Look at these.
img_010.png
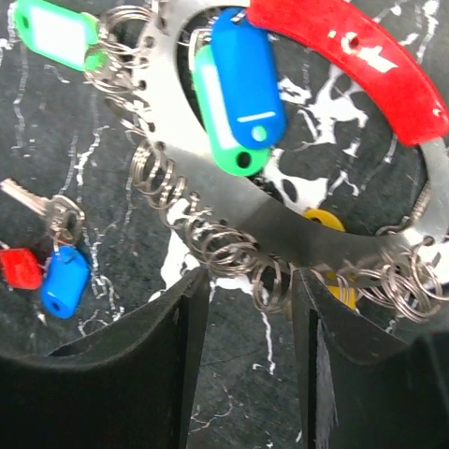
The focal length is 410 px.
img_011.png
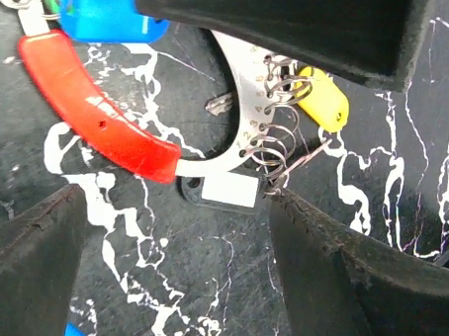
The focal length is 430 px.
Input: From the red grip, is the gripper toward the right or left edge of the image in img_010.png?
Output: left
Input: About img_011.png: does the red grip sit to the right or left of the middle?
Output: left
